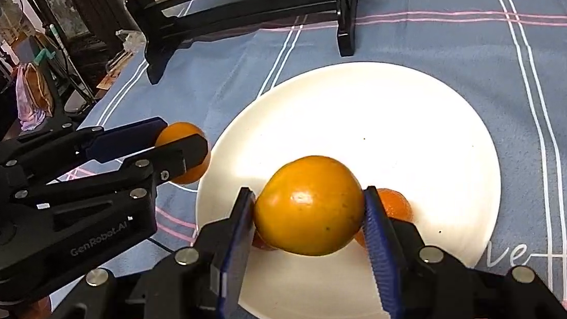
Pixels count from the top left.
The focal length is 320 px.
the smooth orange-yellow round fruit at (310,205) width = 0.037 m
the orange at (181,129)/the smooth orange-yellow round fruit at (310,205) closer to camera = The smooth orange-yellow round fruit
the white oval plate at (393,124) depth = 0.291 m
